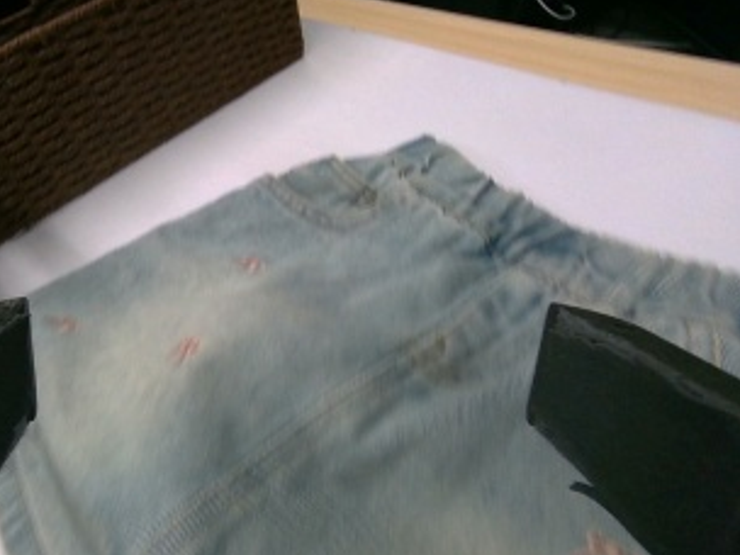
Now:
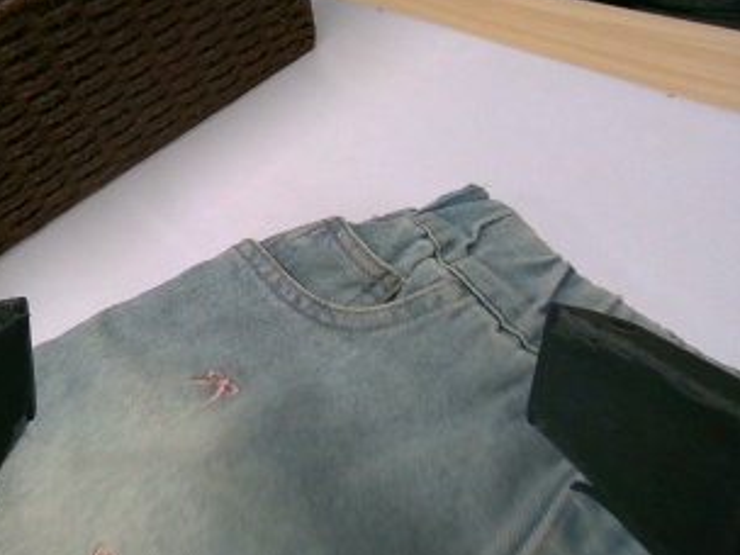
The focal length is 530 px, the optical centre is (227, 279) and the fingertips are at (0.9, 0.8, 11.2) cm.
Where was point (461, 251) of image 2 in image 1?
[417, 173]
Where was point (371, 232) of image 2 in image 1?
[355, 163]
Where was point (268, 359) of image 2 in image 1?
[285, 250]
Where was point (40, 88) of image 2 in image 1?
[99, 75]
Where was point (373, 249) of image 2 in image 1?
[357, 173]
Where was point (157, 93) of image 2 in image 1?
[184, 85]
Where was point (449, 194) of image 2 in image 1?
[408, 141]
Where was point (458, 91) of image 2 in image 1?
[414, 83]
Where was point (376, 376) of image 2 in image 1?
[362, 252]
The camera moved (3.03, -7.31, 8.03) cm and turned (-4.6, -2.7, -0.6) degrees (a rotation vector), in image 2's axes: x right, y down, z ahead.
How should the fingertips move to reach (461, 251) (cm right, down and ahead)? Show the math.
Match in image 1: (417, 173)
Lens distortion: small
Without the rotation = (417, 173) rotated by (4.6, 2.7, 0.6) degrees = (451, 128)
Parallax in y = 128 - 251 = -123 px
Pixels from centre = 128 - 279 = -151 px
Depth = (focal length · move down - pixels from centre · move ahead) / parallax = (530 · (-7.31) - (-151) · 8.03) / (-123) = (-3874.3 - (-1212.53)) / (-123) = -2661.77 / (-123) = 21.6 cm
Right of the camera = (x - centre x) · depth / focal length = (461 - 227) · 21.6 / 530 = 9.5 cm
Down from the camera = (y - centre y) · depth / focal length = (251 - 279) · 21.6 / 530 = -1.1 cm
Offset = (right, down, depth) - fingertips = (9.5, -1.1, 21.6) - (0.9, 0.8, 11.2) = (8.6, -1.9, 10.4) cm
Would the fingertips close on that exact spot? no
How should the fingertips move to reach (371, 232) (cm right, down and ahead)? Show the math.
Match in image 1: (355, 163)
Lens distortion: small
Without the rotation = (355, 163) rotated by (4.6, 2.7, 0.6) degrees = (386, 117)
Parallax in y = 117 - 232 = -115 px
Pixels from centre = 117 - 279 = -162 px
Depth = (focal length · move down - pixels from centre · move ahead) / parallax = (530 · (-7.31) - (-162) · 8.03) / (-115) = (-3874.3 - (-1300.86)) / (-115) = -2573.44 / (-115) = 22.4 cm
Right of the camera = (x - centre x) · depth / focal length = (371 - 227) · 22.4 / 530 = 6.1 cm
Down from the camera = (y - centre y) · depth / focal length = (232 - 279) · 22.4 / 530 = -2.0 cm
Offset = (right, down, depth) - fingertips = (6.1, -2.0, 22.4) - (0.9, 0.8, 11.2) = (5.2, -2.8, 11.2) cm
Would the fingertips close on that exact spot? no
